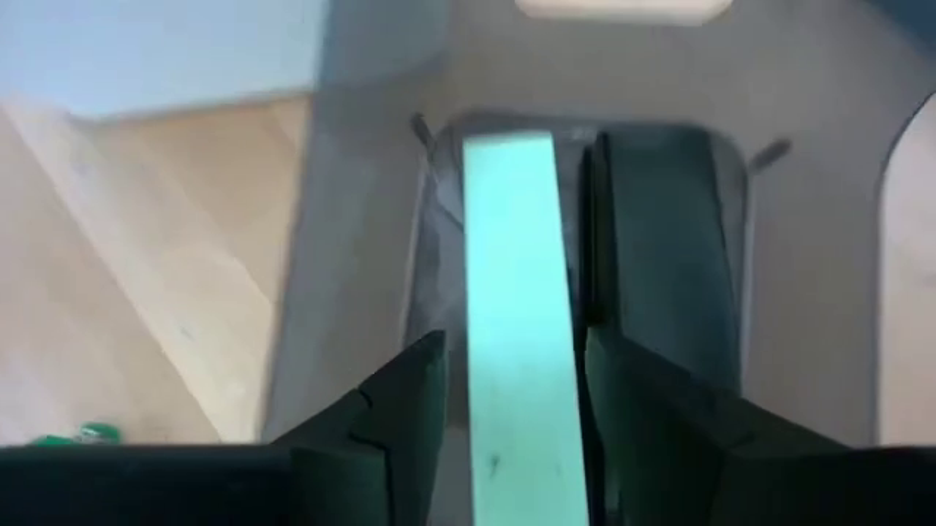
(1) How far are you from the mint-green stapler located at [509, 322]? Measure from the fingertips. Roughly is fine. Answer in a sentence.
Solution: The mint-green stapler located at [509, 322] lies roughly 15 mm from the fingertips.
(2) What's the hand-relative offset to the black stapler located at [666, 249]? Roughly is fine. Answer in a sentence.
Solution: The three-part move needed to put the fingertips on the black stapler located at [666, 249] is 40 mm right, 16 mm up and 21 mm forward.
